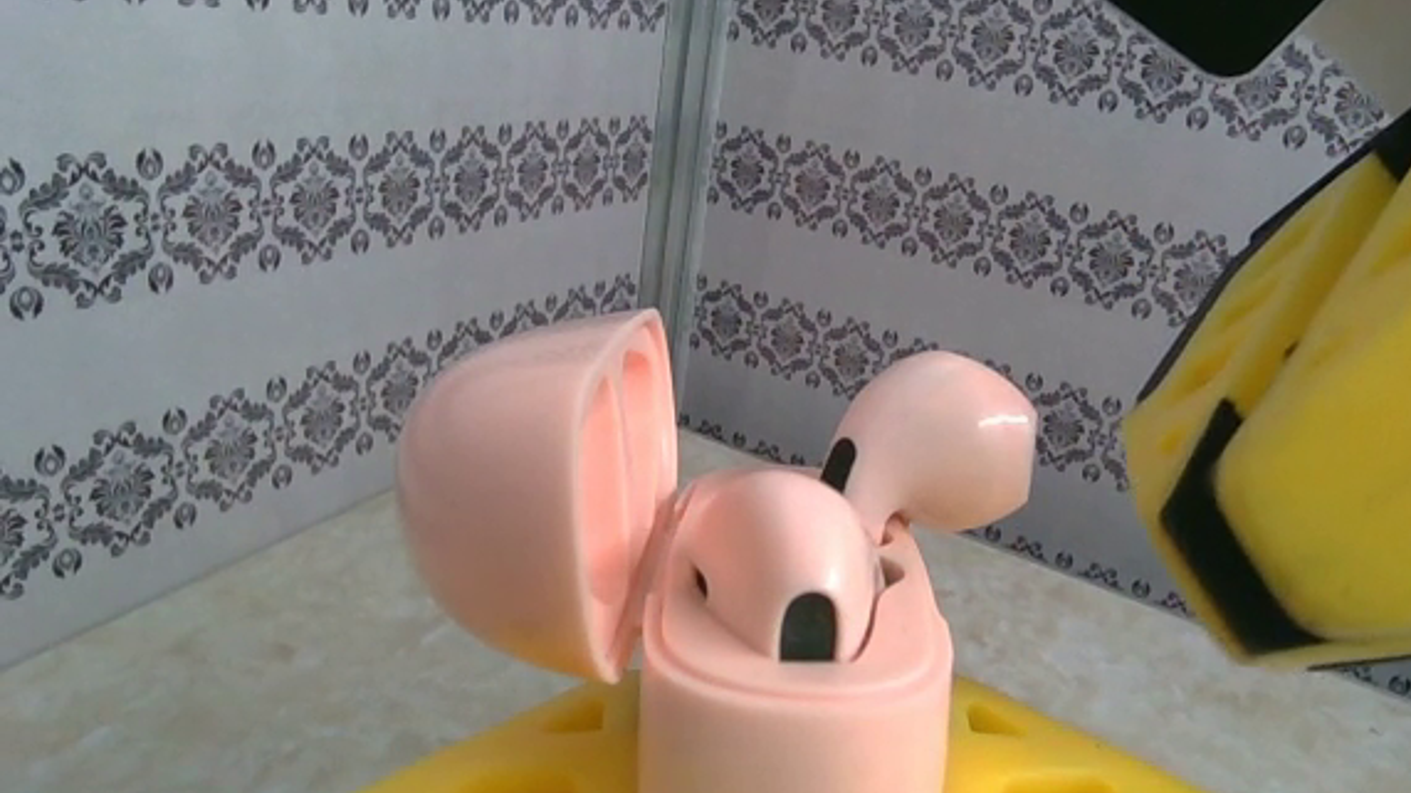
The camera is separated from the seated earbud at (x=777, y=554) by 60 mm.
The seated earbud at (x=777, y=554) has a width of 14 mm.
